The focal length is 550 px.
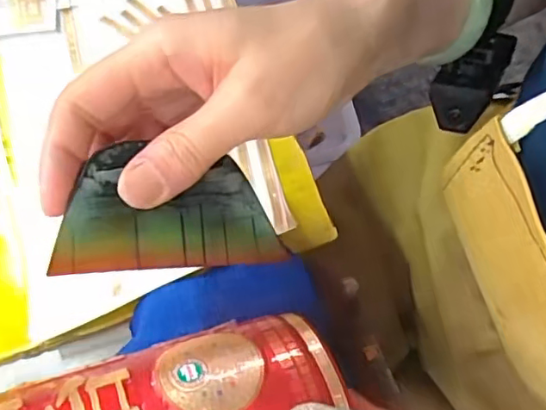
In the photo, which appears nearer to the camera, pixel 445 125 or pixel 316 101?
pixel 316 101

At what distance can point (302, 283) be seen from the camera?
290 millimetres

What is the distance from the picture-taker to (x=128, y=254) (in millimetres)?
211

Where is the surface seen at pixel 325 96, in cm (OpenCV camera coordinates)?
(2.0, -4.2, 21.5)

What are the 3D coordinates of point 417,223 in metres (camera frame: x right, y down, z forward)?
(0.105, 0.013, 0.403)

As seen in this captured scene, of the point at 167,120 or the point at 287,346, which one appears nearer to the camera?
the point at 287,346

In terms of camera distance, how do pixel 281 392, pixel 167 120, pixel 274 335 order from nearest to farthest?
pixel 281 392
pixel 274 335
pixel 167 120

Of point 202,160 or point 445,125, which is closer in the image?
point 202,160

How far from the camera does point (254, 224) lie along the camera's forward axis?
23.1cm

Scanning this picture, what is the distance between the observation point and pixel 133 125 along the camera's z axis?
0.25 meters

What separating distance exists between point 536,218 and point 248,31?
12.1 centimetres

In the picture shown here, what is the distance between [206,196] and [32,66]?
22.2 centimetres

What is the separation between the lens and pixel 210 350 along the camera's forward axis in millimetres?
213

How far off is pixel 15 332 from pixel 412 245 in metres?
0.27

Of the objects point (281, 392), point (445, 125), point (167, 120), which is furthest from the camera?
point (445, 125)

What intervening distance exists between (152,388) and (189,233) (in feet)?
0.20

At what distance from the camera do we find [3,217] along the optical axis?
0.34m

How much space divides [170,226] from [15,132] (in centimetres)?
19.7

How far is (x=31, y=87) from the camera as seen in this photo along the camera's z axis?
37.3cm

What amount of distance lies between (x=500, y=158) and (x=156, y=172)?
12.4 centimetres

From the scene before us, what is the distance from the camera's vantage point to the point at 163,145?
214 mm

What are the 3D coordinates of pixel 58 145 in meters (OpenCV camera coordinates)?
(-0.082, -0.023, 0.212)

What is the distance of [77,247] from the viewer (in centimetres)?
20.5
